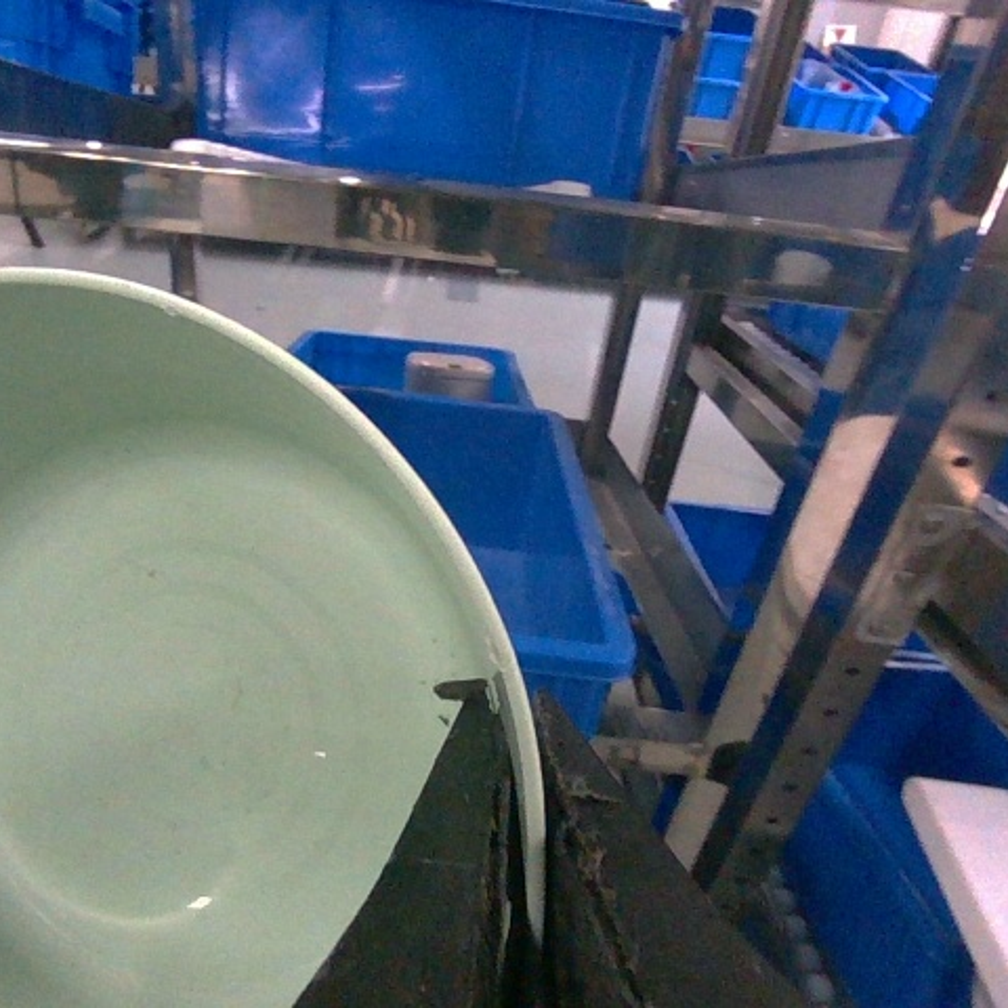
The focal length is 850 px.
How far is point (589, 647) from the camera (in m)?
0.499
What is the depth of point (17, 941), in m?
0.130
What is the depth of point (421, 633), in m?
0.109
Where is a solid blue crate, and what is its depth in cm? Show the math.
Pixel: (496, 93)
Opposite edges: (197, 55), (654, 103)
Span in the image = √((654 − 197)² + (103 − 55)²) = 460 px
Physical span ≈ 45.5 cm
Distance = focal length × physical span / span in the image = 850 × 45.5 / 460 = 84.1 cm
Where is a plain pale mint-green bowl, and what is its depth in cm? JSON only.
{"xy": [110, 610], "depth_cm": 13.2}
